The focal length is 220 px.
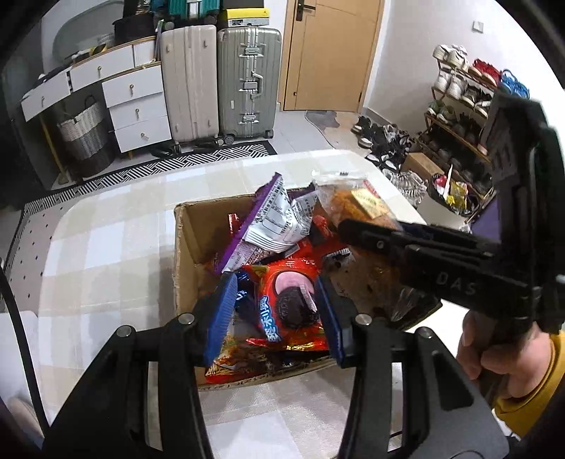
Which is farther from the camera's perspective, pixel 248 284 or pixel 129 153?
pixel 129 153

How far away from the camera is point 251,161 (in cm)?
39.9

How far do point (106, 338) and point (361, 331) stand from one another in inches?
10.41

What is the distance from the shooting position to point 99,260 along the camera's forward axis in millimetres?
230

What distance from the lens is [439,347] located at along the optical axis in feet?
0.17

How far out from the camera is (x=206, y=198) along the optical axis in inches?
12.78

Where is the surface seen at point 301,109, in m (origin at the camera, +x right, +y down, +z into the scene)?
(0.231, -1.052, 1.842)

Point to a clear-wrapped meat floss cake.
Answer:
(357,204)

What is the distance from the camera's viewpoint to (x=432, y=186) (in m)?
0.76

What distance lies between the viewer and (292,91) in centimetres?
167.1

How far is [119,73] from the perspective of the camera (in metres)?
0.70

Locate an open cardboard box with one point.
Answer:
(184, 247)

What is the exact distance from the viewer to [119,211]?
29.1cm

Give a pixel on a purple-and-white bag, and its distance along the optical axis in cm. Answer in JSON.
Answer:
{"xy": [268, 219], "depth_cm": 15.3}

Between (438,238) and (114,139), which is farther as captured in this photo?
(114,139)

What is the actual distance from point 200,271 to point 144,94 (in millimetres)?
1153

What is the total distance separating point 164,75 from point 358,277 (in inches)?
48.30

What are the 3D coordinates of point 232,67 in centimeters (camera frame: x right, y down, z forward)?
(-23.4, -83.0, 93.8)

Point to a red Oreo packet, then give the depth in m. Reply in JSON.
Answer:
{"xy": [288, 300], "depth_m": 0.137}

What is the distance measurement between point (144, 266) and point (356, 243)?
244 mm

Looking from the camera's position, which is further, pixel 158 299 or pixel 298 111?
pixel 298 111
